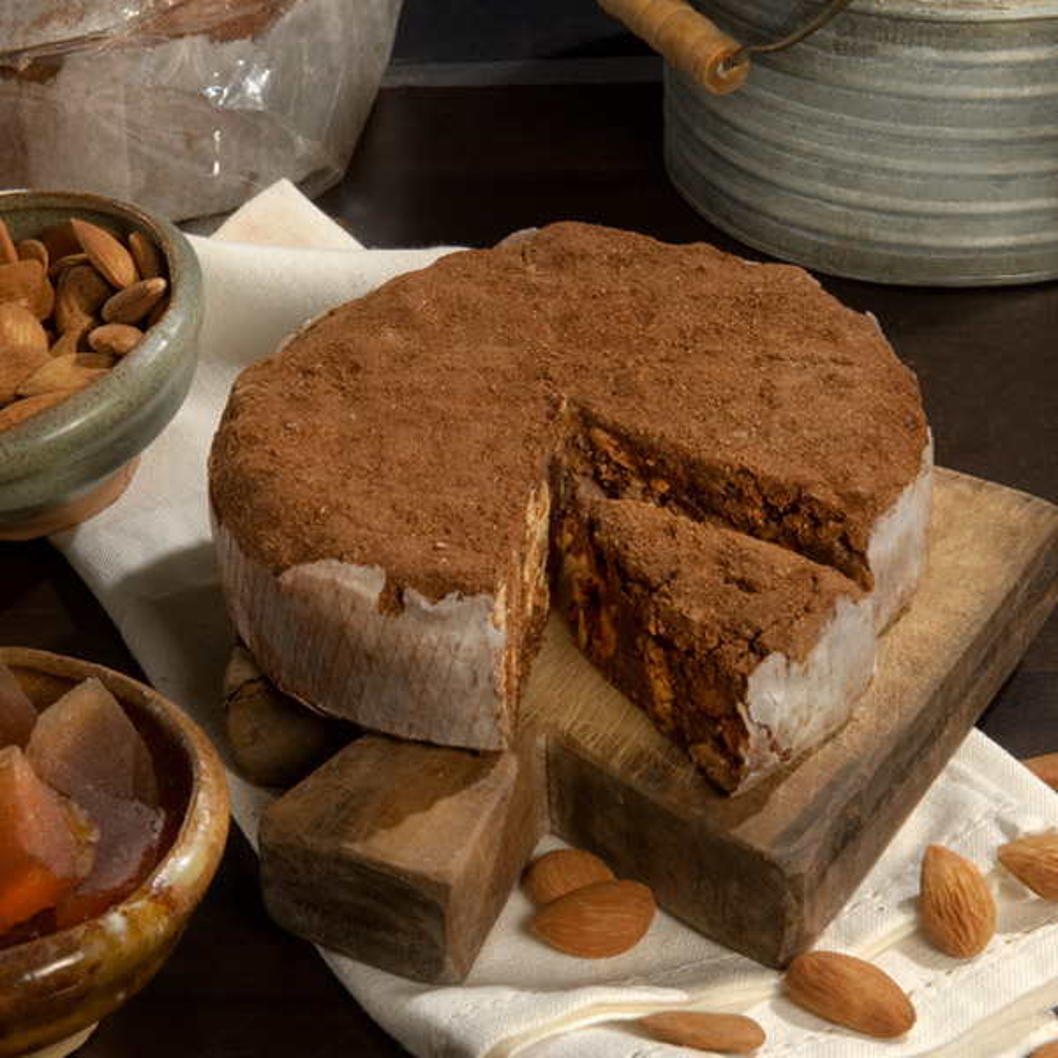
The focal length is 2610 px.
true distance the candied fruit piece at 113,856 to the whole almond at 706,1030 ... 11.7 centimetres
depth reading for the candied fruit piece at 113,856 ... 47.9 centimetres
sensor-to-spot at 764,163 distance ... 70.7 centimetres
